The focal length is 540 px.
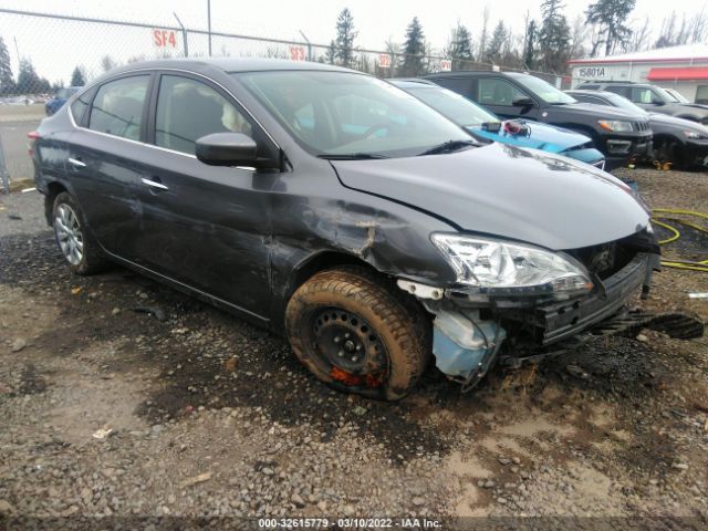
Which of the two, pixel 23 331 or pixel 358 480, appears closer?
pixel 358 480

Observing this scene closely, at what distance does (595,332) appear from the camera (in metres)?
2.55

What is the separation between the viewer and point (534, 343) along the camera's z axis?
2369 mm

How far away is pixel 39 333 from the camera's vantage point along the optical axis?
3.54 metres

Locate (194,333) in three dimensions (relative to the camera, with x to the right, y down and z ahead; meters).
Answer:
(-1.03, 0.44, 3.50)

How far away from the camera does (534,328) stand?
7.54ft

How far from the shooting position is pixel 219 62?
332cm

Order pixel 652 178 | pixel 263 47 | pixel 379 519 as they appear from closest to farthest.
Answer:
1. pixel 379 519
2. pixel 652 178
3. pixel 263 47

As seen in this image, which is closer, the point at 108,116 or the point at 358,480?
the point at 358,480

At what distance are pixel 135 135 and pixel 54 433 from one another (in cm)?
192

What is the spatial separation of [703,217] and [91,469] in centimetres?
637

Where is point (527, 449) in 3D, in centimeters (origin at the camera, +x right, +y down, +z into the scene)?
(78, 83, 244)

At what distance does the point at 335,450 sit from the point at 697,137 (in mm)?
10070

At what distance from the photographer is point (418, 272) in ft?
7.58

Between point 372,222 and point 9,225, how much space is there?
5137 mm

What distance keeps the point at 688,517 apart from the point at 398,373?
125 cm

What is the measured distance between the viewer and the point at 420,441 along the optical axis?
2480 mm

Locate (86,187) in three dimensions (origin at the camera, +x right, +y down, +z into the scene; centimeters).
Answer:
(-193, -56, 392)

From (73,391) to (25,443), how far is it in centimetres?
45

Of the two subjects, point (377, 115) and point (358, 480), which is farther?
point (377, 115)

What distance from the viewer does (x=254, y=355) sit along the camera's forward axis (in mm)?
3229

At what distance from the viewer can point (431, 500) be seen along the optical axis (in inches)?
84.9

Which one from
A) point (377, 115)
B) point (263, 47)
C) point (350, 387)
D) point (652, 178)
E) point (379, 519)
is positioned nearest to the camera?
point (379, 519)
